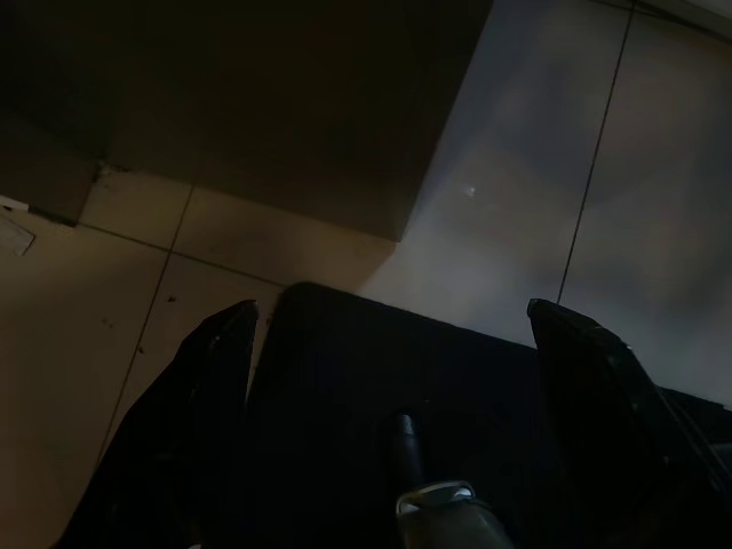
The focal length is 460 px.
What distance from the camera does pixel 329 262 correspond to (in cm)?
68.6

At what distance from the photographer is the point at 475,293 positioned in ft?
2.190

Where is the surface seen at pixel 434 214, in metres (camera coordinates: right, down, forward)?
(0.098, -0.088, 0.675)

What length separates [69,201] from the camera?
69.3 centimetres

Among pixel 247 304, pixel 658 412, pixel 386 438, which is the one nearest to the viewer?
pixel 658 412

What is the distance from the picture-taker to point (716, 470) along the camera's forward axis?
62 mm

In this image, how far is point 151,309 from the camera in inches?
27.52

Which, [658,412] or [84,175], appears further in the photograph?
[84,175]

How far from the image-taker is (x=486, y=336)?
2.166 feet

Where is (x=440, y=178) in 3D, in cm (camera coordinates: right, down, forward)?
(10.9, -14.1, 67.9)

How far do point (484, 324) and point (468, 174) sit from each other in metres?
0.223

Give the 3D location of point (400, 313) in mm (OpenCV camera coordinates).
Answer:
(49, 57, 667)

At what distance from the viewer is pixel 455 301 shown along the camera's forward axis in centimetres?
66.7

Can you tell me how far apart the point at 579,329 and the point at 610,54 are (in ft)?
2.730

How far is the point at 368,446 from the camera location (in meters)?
0.638

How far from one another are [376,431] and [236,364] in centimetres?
58.3

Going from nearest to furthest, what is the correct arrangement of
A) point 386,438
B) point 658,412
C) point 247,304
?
1. point 658,412
2. point 247,304
3. point 386,438

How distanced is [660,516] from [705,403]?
29.66 inches

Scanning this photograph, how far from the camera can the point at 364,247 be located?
683 millimetres

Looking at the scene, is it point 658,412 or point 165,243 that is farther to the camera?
point 165,243

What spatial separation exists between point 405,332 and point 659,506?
0.602 metres

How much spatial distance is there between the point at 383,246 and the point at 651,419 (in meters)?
0.616

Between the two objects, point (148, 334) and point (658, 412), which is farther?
point (148, 334)
